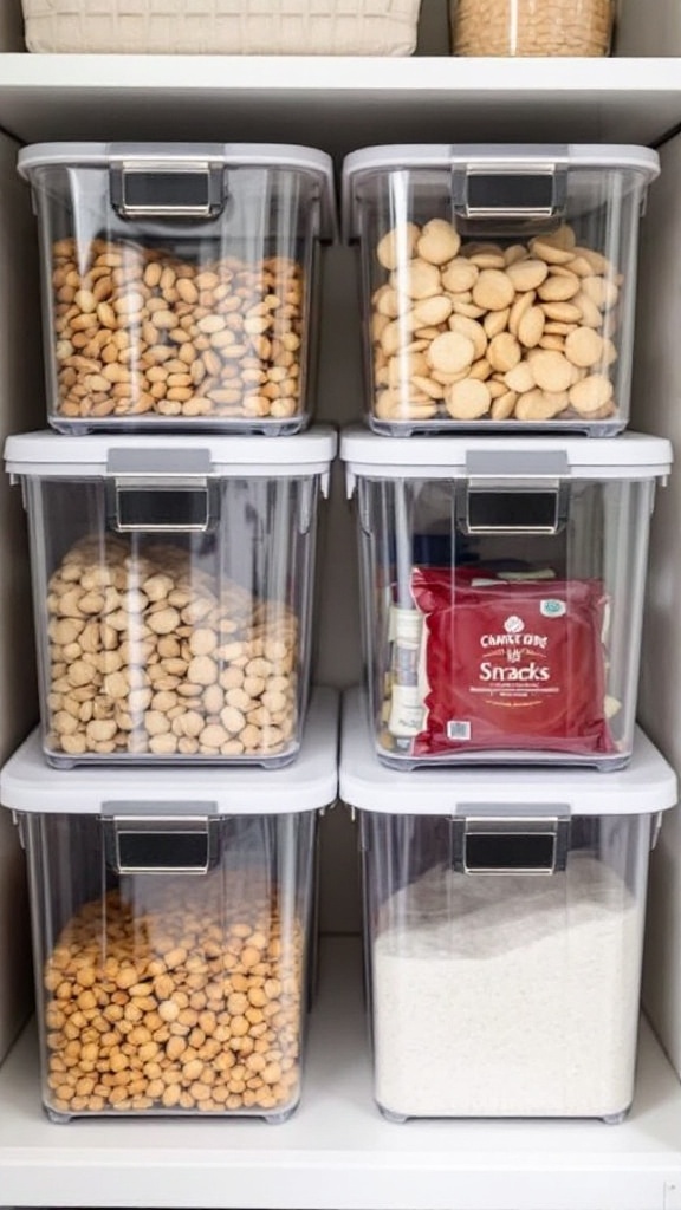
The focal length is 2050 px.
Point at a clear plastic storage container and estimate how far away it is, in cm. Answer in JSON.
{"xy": [504, 929], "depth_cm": 134.6}
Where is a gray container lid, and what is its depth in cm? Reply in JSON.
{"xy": [487, 160], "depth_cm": 129.9}
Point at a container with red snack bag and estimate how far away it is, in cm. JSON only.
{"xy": [503, 593], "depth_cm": 132.8}
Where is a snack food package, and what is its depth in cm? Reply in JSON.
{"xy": [511, 664], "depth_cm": 133.1}
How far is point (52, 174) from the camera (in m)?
1.319
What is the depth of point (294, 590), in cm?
136.8
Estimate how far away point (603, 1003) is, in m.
1.342
